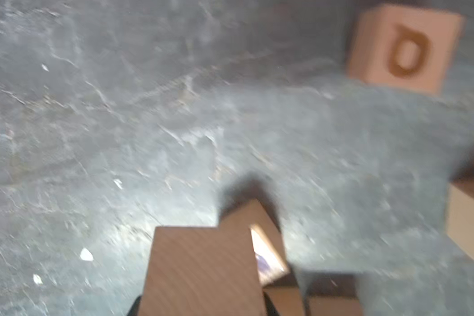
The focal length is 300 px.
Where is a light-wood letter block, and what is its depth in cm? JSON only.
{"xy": [202, 312], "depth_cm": 7.6}
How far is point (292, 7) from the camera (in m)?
0.155
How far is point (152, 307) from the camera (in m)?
0.077
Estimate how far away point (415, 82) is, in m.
0.127
